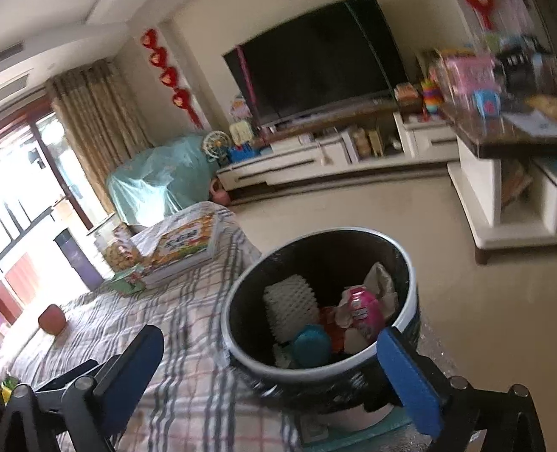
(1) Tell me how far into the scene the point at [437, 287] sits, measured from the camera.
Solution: around 74.5 centimetres
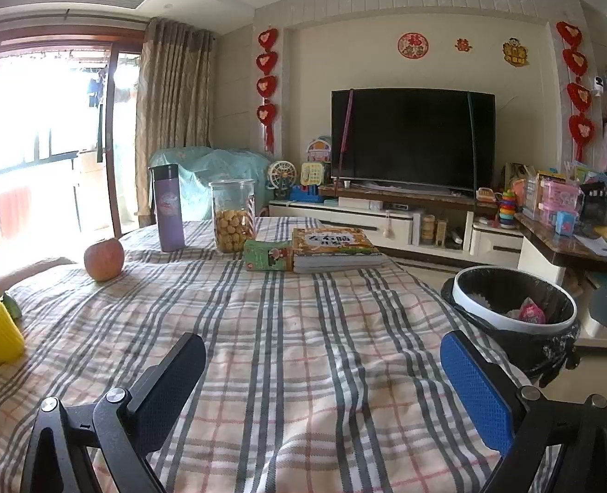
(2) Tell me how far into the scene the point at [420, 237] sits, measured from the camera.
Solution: around 178.5 centimetres
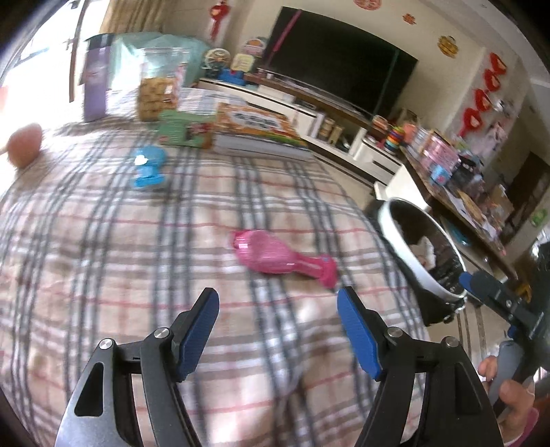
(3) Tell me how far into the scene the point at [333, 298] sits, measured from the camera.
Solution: around 18.2 centimetres
